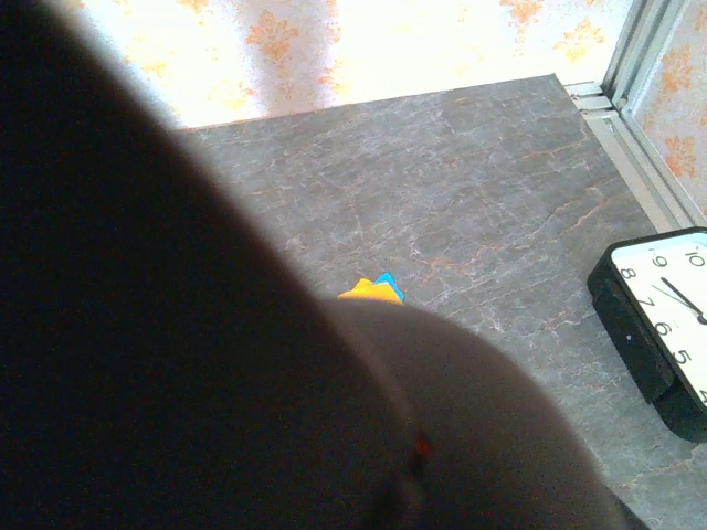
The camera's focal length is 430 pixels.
<question>Which is nearest the camera out of the clock at column 664, row 332 and the surface at column 289, row 133?
A) the surface at column 289, row 133 B) the clock at column 664, row 332</question>
<answer>B) the clock at column 664, row 332</answer>
<question>Find the distance between the surface at column 273, row 126 and the camera.
A) 0.352 metres B) 0.545 metres C) 1.306 metres D) 0.844 metres</question>
<answer>B) 0.545 metres</answer>
<question>Now find how far the clock at column 664, row 332 is from the surface at column 611, row 438.
A) 0.084 metres B) 0.043 metres</question>
<answer>A) 0.084 metres</answer>
